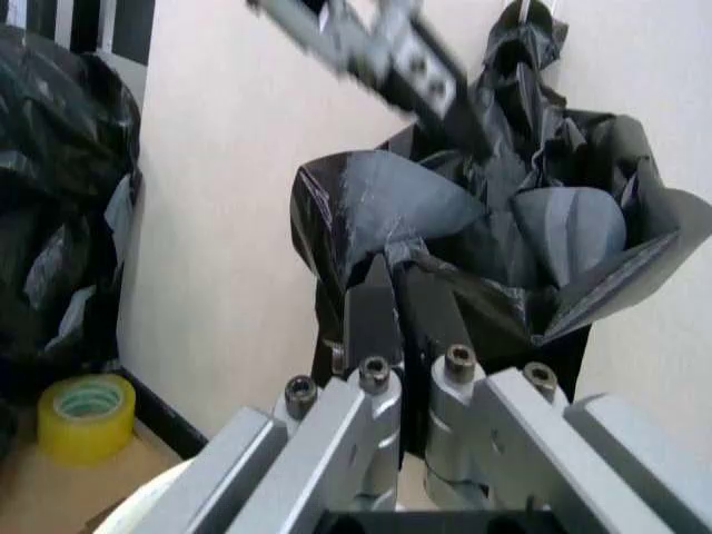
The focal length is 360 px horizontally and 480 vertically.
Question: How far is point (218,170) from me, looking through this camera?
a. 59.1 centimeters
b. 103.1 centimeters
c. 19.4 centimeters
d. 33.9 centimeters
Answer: a

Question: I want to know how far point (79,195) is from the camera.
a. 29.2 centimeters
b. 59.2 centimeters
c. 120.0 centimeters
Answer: b

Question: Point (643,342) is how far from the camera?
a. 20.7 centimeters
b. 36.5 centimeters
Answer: b

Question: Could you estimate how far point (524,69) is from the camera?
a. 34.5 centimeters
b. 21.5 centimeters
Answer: a

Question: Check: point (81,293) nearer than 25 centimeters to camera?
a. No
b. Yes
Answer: a

